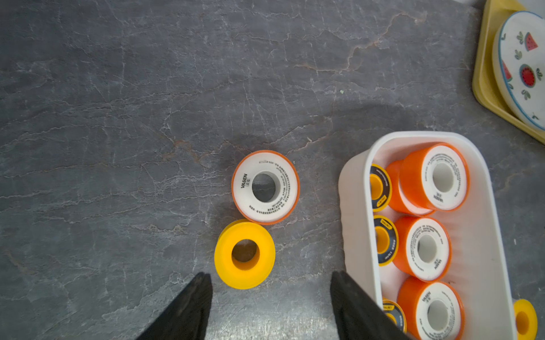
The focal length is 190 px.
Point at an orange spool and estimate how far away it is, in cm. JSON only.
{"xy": [434, 172], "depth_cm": 22.2}
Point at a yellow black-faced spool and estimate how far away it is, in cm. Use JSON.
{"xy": [379, 178], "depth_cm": 23.2}
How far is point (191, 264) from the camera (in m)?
0.192
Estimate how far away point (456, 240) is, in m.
0.237
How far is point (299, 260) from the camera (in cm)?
21.8
